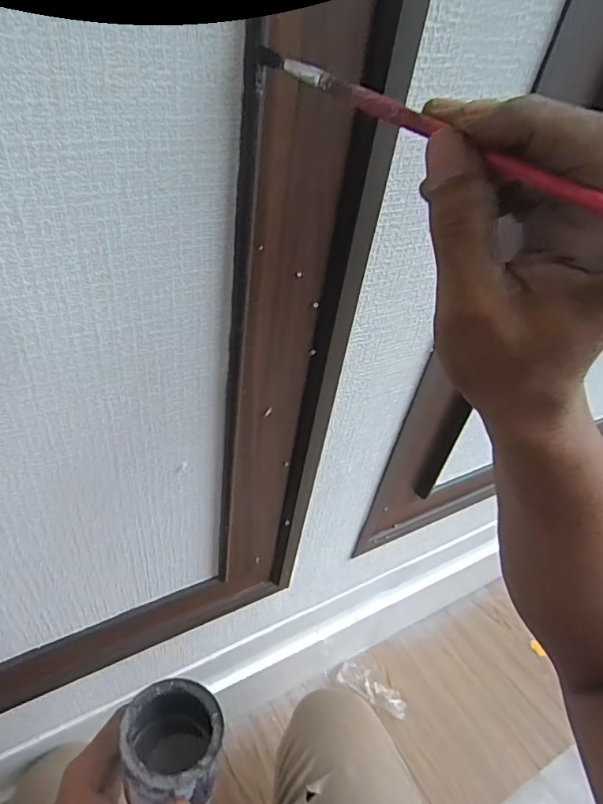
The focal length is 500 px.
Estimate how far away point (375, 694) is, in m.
0.923
